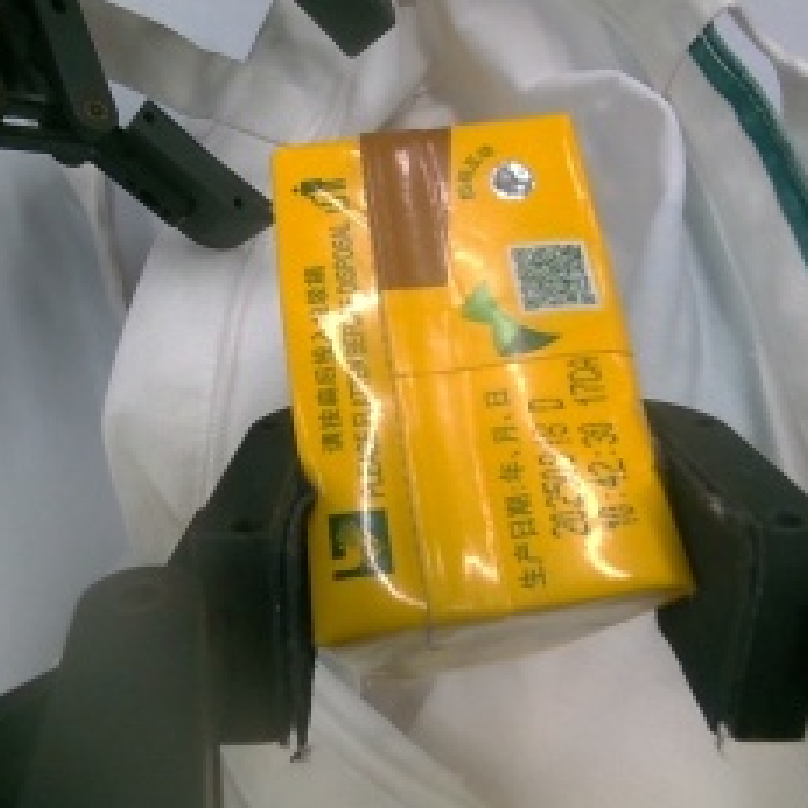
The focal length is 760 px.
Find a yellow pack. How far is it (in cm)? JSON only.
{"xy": [491, 529], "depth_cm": 7.2}
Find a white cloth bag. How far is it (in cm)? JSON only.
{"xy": [554, 739], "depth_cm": 21.7}
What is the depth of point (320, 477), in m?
0.075
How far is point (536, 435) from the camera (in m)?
0.075
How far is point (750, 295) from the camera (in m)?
0.209
